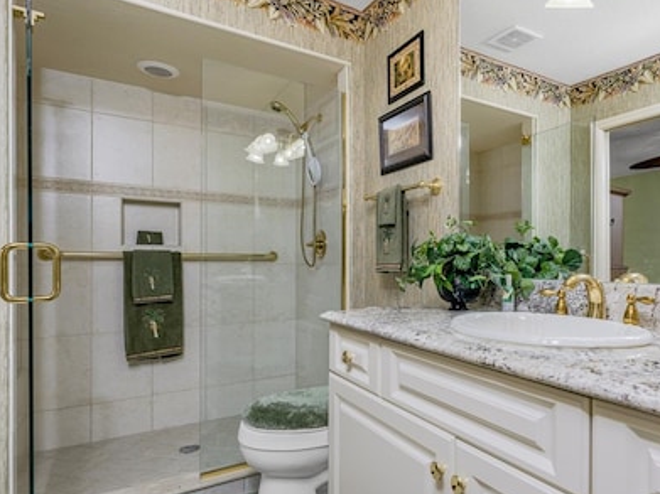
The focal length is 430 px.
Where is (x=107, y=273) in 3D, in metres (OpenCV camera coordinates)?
(-1.20, 0.16, 2.70)

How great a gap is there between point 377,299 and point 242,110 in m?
1.24

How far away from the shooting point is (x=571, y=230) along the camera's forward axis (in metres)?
1.18

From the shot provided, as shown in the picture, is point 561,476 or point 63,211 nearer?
point 561,476

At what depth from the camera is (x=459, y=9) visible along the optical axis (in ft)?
5.09

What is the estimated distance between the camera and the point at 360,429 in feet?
3.74

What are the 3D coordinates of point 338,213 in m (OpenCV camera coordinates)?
(0.07, -0.17, 2.25)

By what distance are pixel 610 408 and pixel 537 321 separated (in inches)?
22.3

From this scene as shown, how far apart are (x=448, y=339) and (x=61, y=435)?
248 centimetres

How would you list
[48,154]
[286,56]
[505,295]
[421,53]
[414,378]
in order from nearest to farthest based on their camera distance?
1. [414,378]
2. [505,295]
3. [421,53]
4. [286,56]
5. [48,154]

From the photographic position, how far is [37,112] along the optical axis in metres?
2.60

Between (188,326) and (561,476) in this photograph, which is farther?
(188,326)

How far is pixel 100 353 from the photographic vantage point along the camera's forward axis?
8.76 ft

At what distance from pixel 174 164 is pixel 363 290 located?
146 centimetres

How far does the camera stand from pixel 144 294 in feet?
8.61

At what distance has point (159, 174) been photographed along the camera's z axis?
2.81 metres

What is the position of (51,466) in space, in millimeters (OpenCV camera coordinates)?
(-1272, 1044, 2292)

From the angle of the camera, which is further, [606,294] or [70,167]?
[70,167]

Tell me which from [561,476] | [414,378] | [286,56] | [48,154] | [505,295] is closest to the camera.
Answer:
[561,476]

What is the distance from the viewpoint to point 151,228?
278cm

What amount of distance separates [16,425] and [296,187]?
1497 mm

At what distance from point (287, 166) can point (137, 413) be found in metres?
1.65

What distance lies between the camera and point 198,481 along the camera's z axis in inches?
75.4
